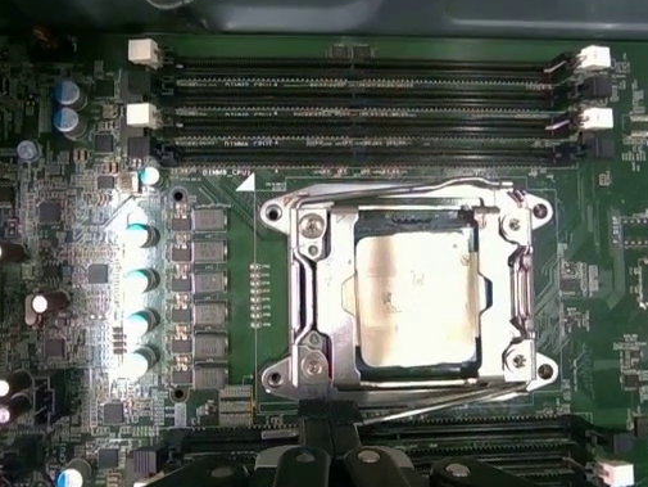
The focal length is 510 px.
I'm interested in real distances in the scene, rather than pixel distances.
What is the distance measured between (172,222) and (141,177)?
0.018m

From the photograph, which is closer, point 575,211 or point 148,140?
point 148,140

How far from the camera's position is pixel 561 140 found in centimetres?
18.2

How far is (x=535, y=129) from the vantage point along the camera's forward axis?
0.603ft

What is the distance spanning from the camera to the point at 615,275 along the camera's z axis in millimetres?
189

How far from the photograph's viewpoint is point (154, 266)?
0.559ft

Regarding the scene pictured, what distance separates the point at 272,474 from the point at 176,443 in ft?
0.204

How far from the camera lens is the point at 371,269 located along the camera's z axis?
17.1 cm

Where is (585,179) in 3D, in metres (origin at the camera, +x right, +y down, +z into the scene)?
(0.095, -0.023, 0.188)

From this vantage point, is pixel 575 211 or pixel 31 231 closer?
pixel 31 231

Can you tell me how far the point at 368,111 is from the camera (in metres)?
0.178

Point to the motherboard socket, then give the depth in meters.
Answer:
(404, 294), 0.171 meters

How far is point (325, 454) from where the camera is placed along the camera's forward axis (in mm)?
116

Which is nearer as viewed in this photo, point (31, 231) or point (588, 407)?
point (31, 231)

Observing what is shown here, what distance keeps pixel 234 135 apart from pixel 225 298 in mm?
56

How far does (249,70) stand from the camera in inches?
6.77

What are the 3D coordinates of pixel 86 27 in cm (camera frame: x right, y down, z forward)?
(-8.2, -7.4, 16.7)
